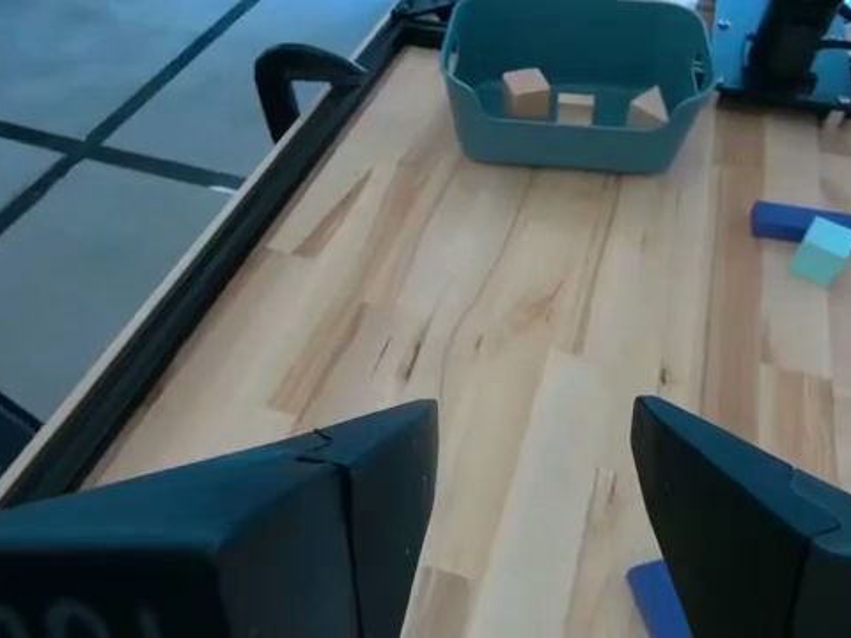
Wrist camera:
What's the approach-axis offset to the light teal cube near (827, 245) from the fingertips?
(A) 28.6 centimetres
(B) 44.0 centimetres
(A)
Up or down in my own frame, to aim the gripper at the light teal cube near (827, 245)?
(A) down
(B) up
(A)
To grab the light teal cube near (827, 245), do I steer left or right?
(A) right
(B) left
(A)
